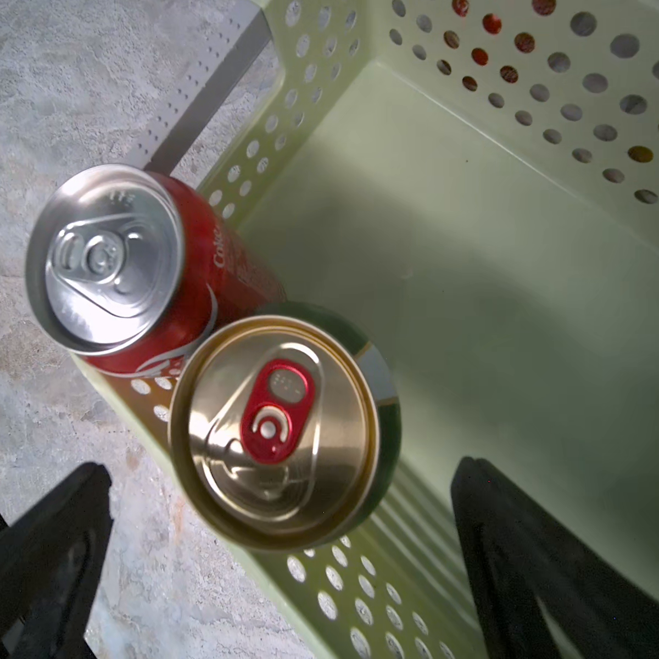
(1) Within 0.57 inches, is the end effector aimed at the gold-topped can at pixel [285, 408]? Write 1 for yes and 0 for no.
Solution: 0
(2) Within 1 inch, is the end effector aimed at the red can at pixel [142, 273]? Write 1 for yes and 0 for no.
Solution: 0
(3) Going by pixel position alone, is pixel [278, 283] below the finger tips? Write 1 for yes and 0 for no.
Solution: 0.
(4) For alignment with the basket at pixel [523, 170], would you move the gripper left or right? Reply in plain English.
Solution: The lateral correction needed for the basket at pixel [523, 170] is to the right.
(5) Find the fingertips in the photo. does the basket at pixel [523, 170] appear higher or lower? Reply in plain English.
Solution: The basket at pixel [523, 170] is higher in the photo.
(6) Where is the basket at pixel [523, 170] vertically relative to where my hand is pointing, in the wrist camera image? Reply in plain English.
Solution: In the tool frame, the up-or-down offset from the tool line to the basket at pixel [523, 170] is 2.7 inches up.
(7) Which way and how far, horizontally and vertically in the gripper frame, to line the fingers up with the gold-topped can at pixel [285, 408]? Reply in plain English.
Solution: Aligning the claw with the gold-topped can at pixel [285, 408] in the end effector's frame takes 0.1 inches right and 1.2 inches up.
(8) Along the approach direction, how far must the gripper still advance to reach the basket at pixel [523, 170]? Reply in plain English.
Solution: Along the tool axis, the basket at pixel [523, 170] sits beyond the tool tip by 5.6 inches.
